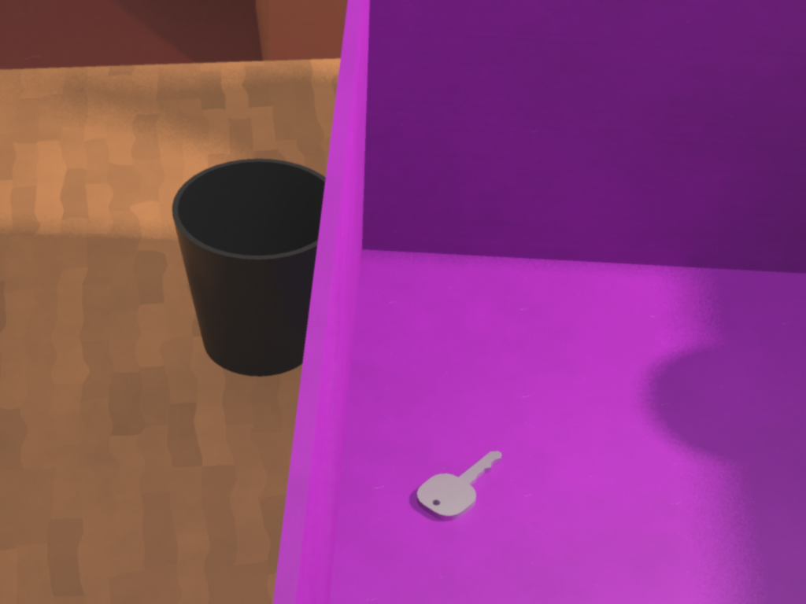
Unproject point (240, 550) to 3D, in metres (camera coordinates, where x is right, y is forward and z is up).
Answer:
(-0.079, 0.865, -0.120)

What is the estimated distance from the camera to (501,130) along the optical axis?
0.994 metres

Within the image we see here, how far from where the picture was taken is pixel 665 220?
3.375 feet

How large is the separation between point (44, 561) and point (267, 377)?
16.9 cm

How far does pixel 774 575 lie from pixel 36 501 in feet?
1.193

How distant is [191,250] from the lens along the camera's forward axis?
913mm

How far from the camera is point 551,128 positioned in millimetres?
992

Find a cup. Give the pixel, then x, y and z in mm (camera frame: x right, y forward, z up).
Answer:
(251, 289), at (-78, 914, 6)

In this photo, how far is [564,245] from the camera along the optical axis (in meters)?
1.043

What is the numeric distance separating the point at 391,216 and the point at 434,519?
22.1cm

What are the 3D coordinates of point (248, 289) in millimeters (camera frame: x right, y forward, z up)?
(-79, 914, 6)

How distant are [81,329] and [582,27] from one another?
321 mm

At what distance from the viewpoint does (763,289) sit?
1.035 m

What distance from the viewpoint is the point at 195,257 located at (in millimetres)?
915

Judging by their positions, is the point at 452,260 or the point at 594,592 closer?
the point at 594,592

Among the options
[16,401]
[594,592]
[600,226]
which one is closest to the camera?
[594,592]

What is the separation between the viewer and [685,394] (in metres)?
0.961
